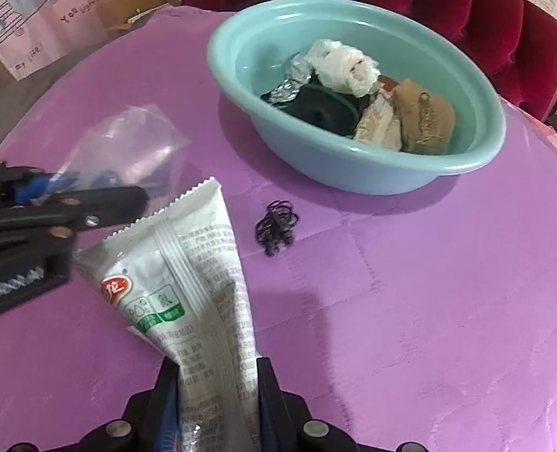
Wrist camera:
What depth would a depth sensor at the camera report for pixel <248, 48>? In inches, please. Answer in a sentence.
From the viewpoint of this photo, pixel <248, 48> is 11.8 inches away.
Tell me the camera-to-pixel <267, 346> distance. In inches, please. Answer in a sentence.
From the lens, pixel <267, 346> is about 8.8 inches away.
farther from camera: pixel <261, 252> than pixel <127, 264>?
Yes.
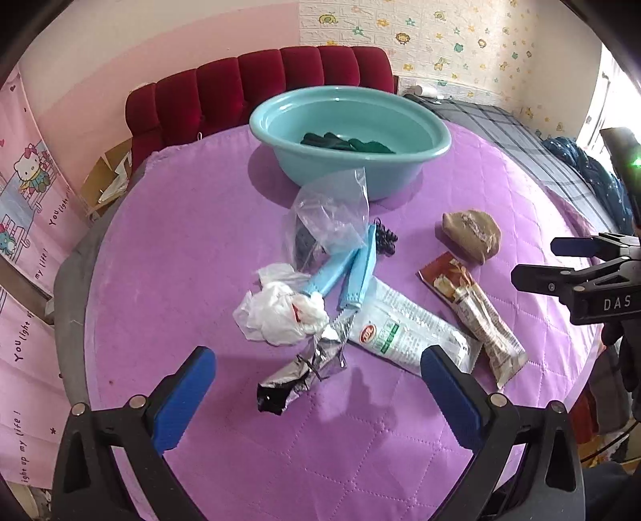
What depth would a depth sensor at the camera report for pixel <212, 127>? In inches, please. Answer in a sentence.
From the viewpoint of this photo, pixel <212, 127> is 32.7 inches away.
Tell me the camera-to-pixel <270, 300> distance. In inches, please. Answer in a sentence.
From the lens, pixel <270, 300> is about 7.7 inches away.
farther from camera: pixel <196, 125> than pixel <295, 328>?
Yes.
